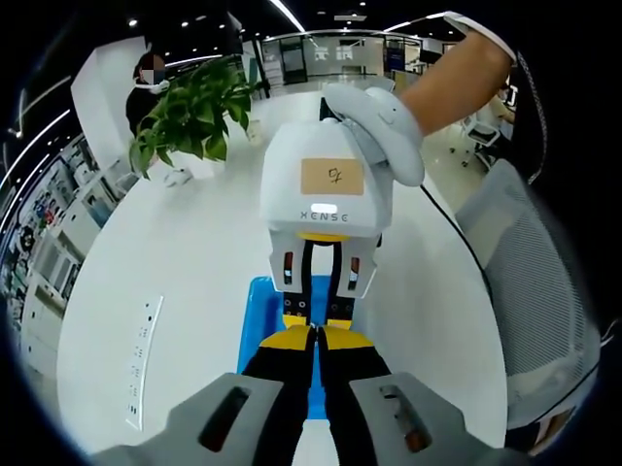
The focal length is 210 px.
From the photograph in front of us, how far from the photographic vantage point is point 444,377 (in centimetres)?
17.6

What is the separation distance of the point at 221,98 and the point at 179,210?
314 millimetres

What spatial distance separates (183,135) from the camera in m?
0.375

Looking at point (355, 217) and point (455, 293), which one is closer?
point (355, 217)

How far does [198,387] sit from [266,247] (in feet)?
0.864

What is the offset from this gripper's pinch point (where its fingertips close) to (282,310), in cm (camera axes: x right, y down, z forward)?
(-5.0, 4.8, 15.5)

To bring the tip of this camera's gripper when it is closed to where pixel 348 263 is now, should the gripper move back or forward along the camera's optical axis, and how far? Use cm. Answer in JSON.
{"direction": "forward", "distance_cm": 3.9}

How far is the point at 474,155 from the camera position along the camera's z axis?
5.895ft

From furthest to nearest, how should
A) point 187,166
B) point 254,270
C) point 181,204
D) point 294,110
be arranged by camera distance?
point 294,110 → point 187,166 → point 181,204 → point 254,270

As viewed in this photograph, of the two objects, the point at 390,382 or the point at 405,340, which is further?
the point at 405,340

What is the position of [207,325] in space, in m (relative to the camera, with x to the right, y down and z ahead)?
(-0.165, 0.140, 0.261)

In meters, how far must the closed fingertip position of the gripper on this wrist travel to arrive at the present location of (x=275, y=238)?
0.077

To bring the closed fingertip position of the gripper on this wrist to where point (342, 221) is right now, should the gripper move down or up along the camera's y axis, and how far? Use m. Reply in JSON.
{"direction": "up", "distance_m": 0.064}

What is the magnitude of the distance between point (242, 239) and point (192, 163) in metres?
0.353

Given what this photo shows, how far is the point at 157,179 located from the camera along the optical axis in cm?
65.3

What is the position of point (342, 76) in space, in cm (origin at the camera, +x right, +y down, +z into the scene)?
(72.2, -419.9, 424.1)

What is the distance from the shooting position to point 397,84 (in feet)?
12.140

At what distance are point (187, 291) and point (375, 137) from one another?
0.367 metres

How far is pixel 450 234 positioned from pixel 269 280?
0.322 meters

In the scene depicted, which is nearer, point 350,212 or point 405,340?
point 350,212

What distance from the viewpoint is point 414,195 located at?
40.2 cm

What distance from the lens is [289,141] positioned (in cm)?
8.8

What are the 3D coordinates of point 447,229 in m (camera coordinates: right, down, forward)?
(0.250, -0.009, 0.332)

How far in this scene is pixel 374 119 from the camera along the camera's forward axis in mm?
74

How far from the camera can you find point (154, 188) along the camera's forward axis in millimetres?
597

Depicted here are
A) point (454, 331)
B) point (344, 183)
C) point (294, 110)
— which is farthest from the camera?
point (294, 110)

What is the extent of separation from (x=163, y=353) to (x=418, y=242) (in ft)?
1.548
